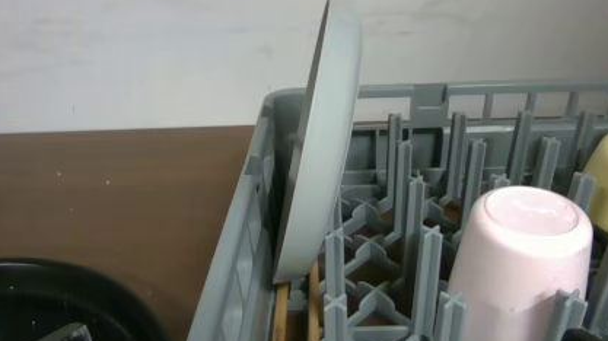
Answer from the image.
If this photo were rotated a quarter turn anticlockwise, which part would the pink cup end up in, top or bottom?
Top

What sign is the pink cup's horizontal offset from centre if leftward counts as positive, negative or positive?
Negative

